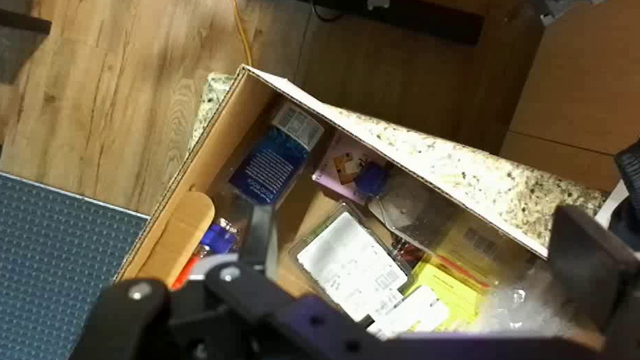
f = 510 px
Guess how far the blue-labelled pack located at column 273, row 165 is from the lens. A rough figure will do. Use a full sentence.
The image puts the blue-labelled pack located at column 273, row 165 at a depth of 0.5 m.
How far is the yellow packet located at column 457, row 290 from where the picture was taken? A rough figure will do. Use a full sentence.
The depth of the yellow packet located at column 457, row 290 is 0.6 m.
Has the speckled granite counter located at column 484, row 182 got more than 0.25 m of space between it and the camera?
yes
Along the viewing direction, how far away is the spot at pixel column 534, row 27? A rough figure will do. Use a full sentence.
The distance between the lens and the spot at pixel column 534, row 27 is 1.4 m.
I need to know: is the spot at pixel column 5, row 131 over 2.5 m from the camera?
no
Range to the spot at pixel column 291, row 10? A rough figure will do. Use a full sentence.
From the viewpoint of this photo, the spot at pixel column 291, row 10 is 1.4 m away.
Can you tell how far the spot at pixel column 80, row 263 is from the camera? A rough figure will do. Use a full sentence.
The camera sees the spot at pixel column 80, row 263 at a depth of 1.4 m.
